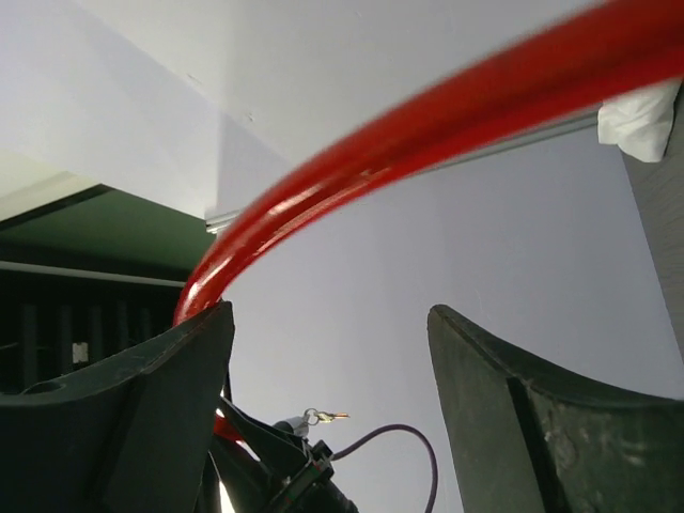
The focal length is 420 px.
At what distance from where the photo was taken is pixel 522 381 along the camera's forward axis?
7.9cm

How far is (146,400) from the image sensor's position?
0.270 ft

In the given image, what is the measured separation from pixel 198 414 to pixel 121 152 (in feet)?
2.401

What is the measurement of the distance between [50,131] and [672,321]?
40.50 inches

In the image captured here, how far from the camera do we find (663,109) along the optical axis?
1.655 ft

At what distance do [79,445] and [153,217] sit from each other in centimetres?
163.4

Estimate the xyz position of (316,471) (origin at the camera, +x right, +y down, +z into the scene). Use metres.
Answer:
(-0.014, 0.150, 0.298)

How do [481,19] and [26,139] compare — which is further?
[26,139]

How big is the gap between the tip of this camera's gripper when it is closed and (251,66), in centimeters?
50.0

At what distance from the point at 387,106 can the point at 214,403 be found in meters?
0.646

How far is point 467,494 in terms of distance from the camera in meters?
0.108

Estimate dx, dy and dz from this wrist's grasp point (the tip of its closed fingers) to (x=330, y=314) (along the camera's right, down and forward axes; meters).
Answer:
(-0.010, 0.105, 0.819)

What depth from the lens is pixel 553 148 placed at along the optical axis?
838 mm

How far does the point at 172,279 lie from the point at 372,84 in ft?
6.494

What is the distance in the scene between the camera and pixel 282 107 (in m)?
0.651

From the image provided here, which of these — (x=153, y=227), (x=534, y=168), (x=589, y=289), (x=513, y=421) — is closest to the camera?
(x=513, y=421)

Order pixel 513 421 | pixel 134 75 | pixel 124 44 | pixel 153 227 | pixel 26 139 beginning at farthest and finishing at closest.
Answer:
pixel 153 227 > pixel 26 139 > pixel 134 75 > pixel 124 44 > pixel 513 421

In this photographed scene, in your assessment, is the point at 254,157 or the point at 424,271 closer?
the point at 254,157

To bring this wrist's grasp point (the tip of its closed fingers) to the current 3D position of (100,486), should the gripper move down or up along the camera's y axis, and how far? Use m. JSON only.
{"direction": "down", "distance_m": 0.020}

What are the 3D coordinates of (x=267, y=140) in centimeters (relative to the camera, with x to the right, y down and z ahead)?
(-12.2, -21.5, 74.7)

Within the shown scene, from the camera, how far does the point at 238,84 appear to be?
0.584m

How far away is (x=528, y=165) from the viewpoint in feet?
2.791

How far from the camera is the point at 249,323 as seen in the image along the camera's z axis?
104.4 cm

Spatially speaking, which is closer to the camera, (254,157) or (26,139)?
(26,139)

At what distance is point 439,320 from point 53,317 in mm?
2029

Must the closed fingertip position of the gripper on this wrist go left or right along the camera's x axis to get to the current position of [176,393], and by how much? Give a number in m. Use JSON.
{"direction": "left", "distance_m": 0.035}

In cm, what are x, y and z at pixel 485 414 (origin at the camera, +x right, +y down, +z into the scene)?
(3.4, 3.5, 9.5)
